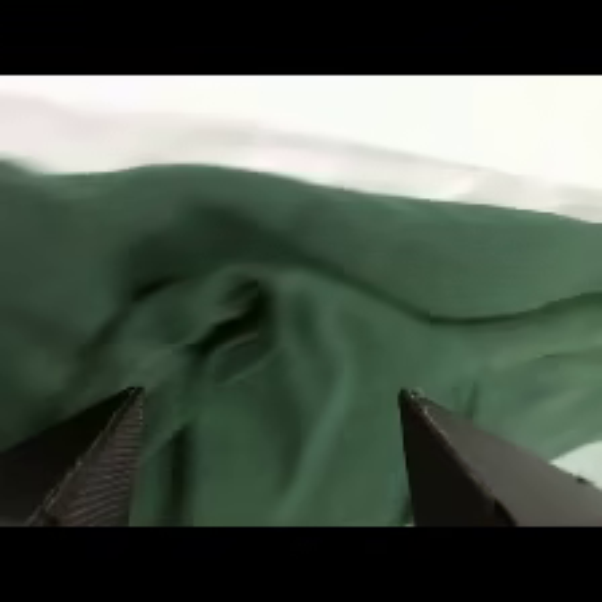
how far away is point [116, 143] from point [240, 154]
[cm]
Around 4.2cm.
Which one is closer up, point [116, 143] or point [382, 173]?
Point [116, 143].
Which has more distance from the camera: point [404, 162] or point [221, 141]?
Point [404, 162].
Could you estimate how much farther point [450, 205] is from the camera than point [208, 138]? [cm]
Around 7.6cm.
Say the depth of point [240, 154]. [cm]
Around 21.0cm.
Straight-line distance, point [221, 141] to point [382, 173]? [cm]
Around 7.4cm.
